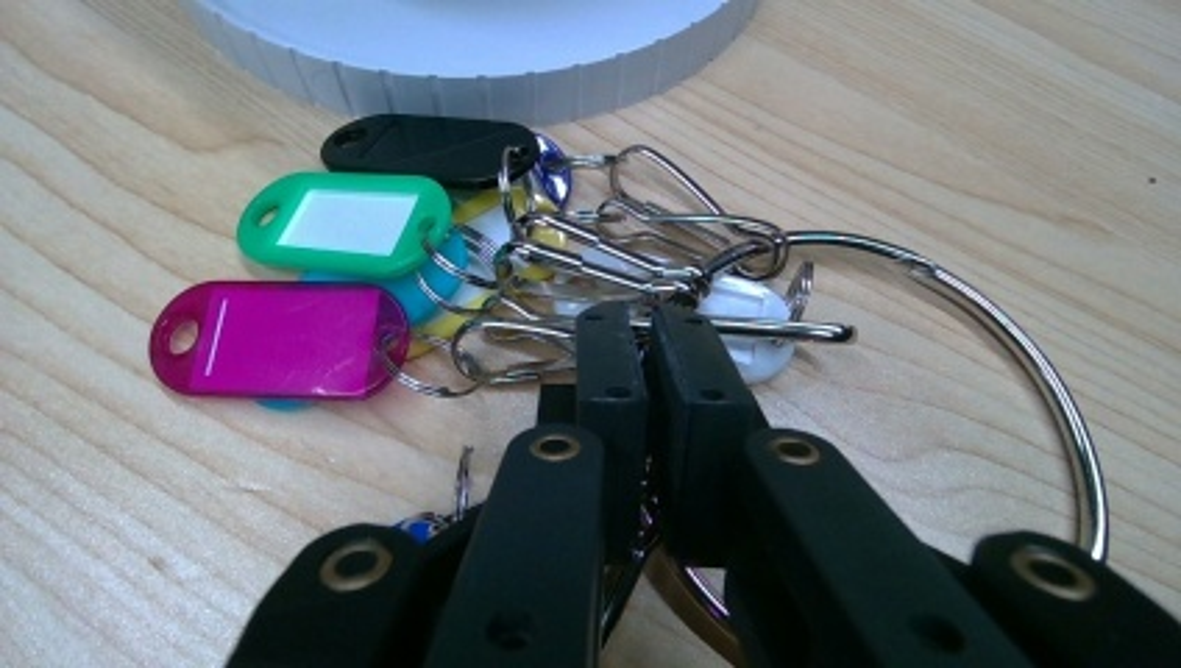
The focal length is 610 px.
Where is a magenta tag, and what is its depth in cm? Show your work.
Pixel: (252, 340)
Opposite edges: (151, 339), (408, 339)
Span in pixels = 408 - 151 = 257 px
Actual span ≈ 4.6 cm
Depth = focal length · actual span / span in pixels = 610 · 4.6 / 257 = 10.9 cm
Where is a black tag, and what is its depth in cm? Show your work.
Pixel: (449, 148)
Opposite edges: (325, 142), (536, 160)
Span in pixels = √((536 - 325)² + (160 - 142)²) = 212 px
Actual span ≈ 4.4 cm
Depth = focal length · actual span / span in pixels = 610 · 4.4 / 212 = 12.7 cm
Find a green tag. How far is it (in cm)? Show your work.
Pixel: (330, 221)
Opposite edges: (244, 219), (447, 229)
Span in pixels = √((447 - 244)² + (229 - 219)²) = 203 px
Actual span ≈ 3.9 cm
Depth = focal length · actual span / span in pixels = 610 · 3.9 / 203 = 11.7 cm
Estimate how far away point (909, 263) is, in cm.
13.0
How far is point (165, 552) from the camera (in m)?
0.098
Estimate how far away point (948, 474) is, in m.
0.112
